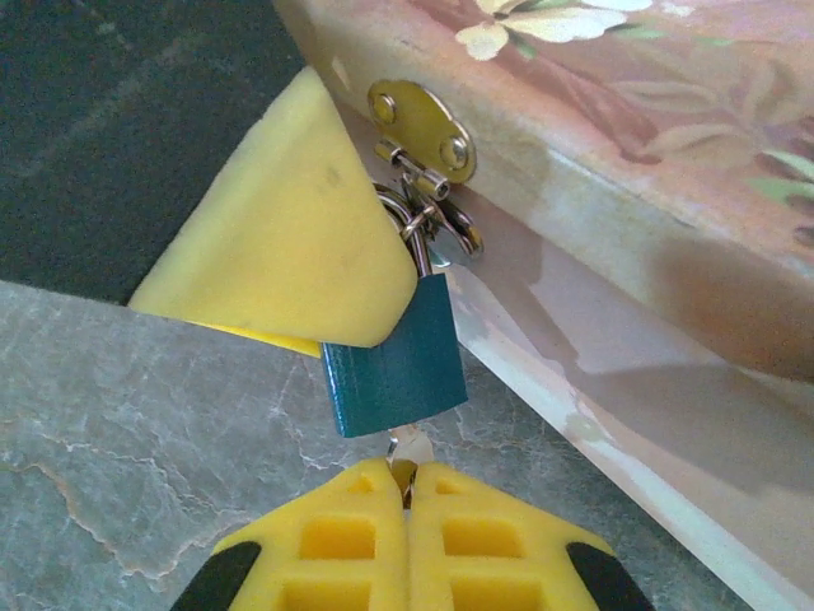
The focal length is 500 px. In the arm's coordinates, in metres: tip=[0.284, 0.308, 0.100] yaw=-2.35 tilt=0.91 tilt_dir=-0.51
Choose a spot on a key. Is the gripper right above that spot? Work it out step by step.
Key: at (410, 449)
Spot straight below the gripper: (494, 500)
Offset right in the picture ~ 0.000 m
Offset up in the picture ~ 0.007 m
Picture right, in the arm's axes = (cos(yaw), sin(yaw)) = (cos(-2.35), sin(-2.35)) = (-0.703, -0.711)
Picture up, in the arm's axes = (-sin(yaw), cos(yaw)) = (0.711, -0.703)
Move = offset right * picture right + offset up * picture up = 0.000 * (-0.703, -0.711) + 0.007 * (0.711, -0.703) = (0.005, -0.005) m
Goal = tip + move = (0.284, 0.308) + (0.005, -0.005) = (0.289, 0.303) m
Distance to move = sqrt(0.005**2 + (-0.005)**2) = 0.007 m
Lined up (within 0.02 m)? 0.007 < 0.02, so yes
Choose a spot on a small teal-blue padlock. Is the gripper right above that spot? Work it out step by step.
Small teal-blue padlock: at (394, 367)
Spot straight below the gripper: (494, 500)
Offset right in the picture ~ 0.002 m
Offset up in the picture ~ 0.020 m
Picture right, in the arm's axes = (cos(yaw), sin(yaw)) = (cos(-2.35), sin(-2.35)) = (-0.703, -0.711)
Picture up, in the arm's axes = (-sin(yaw), cos(yaw)) = (0.711, -0.703)
Move = offset right * picture right + offset up * picture up = 0.002 * (-0.703, -0.711) + 0.020 * (0.711, -0.703) = (0.013, -0.015) m
Goal = tip + move = (0.284, 0.308) + (0.013, -0.015) = (0.297, 0.293) m
Distance to move = sqrt(0.013**2 + (-0.015)**2) = 0.01985 m
Lined up (within 0.02 m)? 0.01985 < 0.02, so yes
